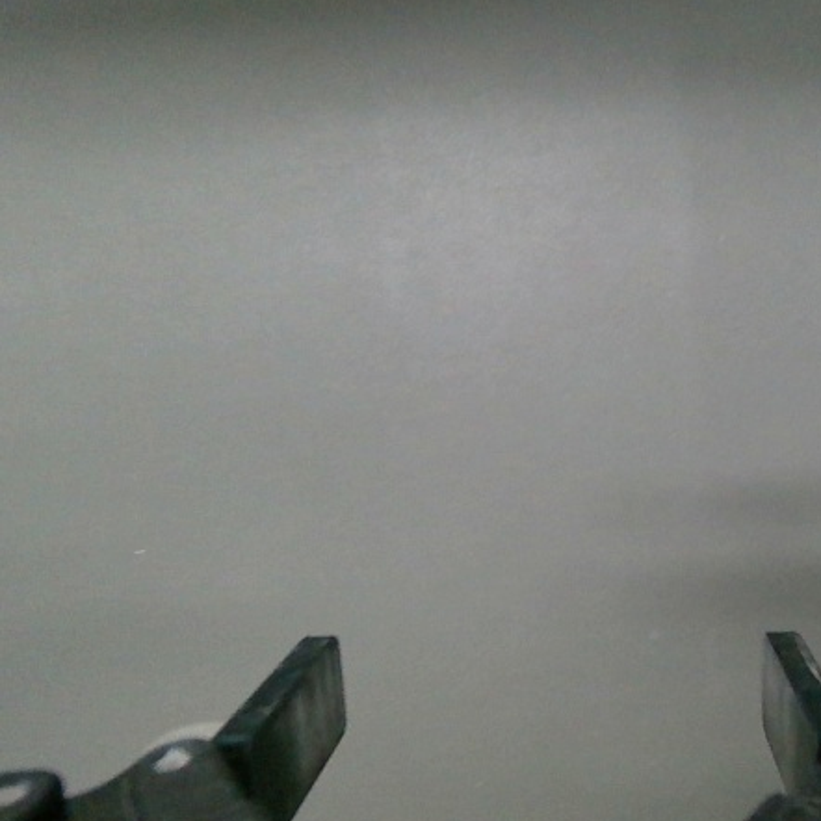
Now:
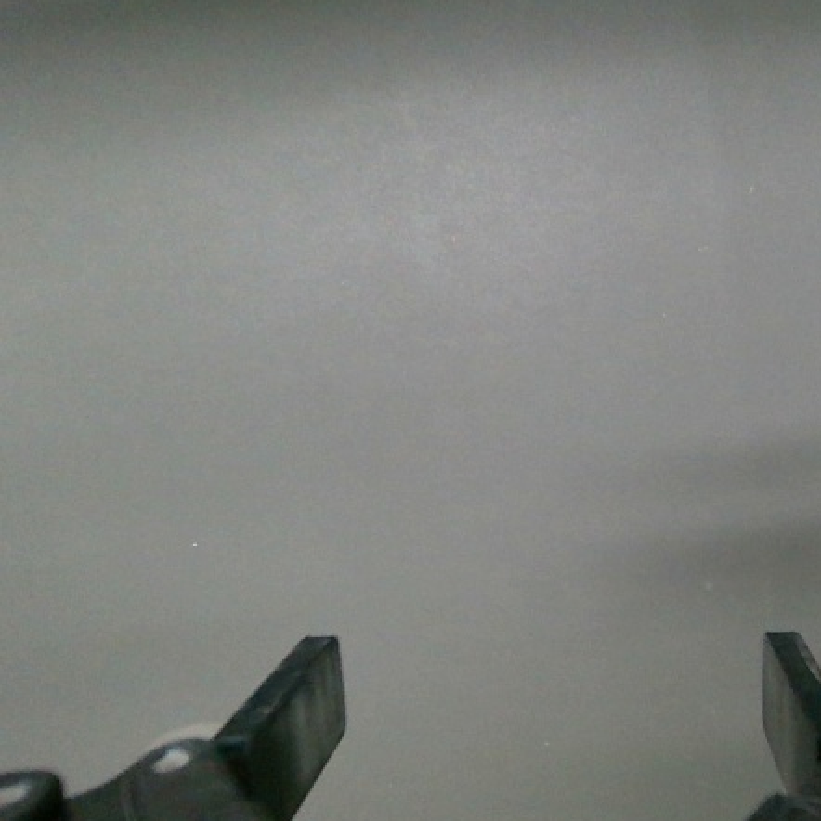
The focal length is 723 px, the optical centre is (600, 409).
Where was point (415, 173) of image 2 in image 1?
[387, 198]
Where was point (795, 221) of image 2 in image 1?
[764, 273]
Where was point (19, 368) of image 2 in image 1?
out of view
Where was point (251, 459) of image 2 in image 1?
[204, 470]
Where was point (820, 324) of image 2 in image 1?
[782, 377]
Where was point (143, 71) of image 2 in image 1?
[128, 79]
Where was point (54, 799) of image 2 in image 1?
on the gripper
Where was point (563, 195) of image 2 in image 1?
[532, 230]
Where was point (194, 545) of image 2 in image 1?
[141, 551]
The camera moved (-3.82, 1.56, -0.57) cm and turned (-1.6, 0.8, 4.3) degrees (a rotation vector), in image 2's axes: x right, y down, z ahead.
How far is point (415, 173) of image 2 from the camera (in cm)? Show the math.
In image 1: (387, 198)
Lens distortion: small
Corrected for the turn = (387, 198) rotated by (1.6, -0.8, -4.3) degrees = (358, 192)
Disparity in x = 358 - 415 = -57 px
Pixels from centre = 358 - 600 = -242 px
Depth = (focal length × move right - pixels from centre × move ahead) / disparity = (723 × (-3.82) - (-242) × (-0.57)) / (-57) = (-2761.86 - 137.94) / (-57) = -2899.8 / (-57) = 50.9 cm
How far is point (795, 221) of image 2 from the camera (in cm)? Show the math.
In image 1: (764, 273)
Lens distortion: small
Corrected for the turn = (764, 273) rotated by (1.6, -0.8, -4.3) degrees = (743, 241)
Disparity in x = 743 - 795 = -52 px
Pixels from centre = 743 - 600 = 143 px
Depth = (focal length × move right - pixels from centre × move ahead) / disparity = (723 × (-3.82) - 143 × (-0.57)) / (-52) = (-2761.86 - (-81.51)) / (-52) = -2680.35 / (-52) = 51.5 cm
